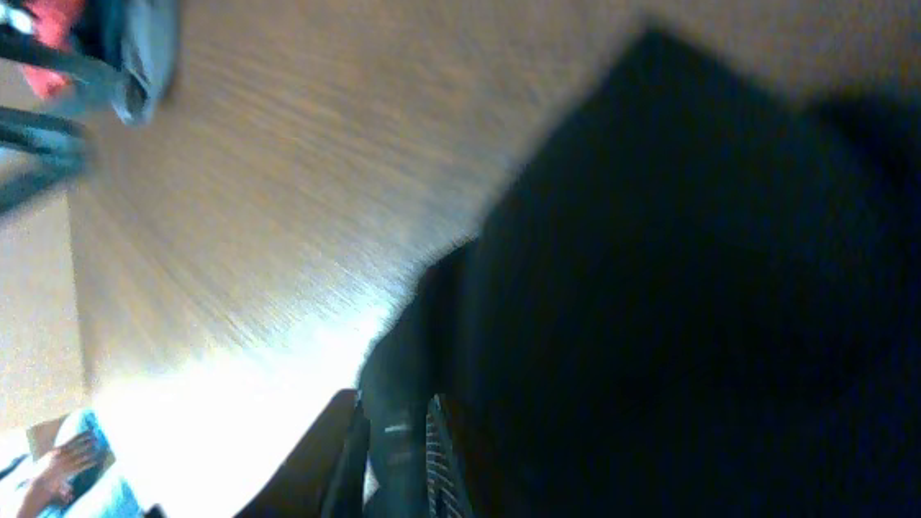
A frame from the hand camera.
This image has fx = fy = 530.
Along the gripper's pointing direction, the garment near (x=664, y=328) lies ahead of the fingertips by 49 mm.
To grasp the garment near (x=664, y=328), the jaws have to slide right.
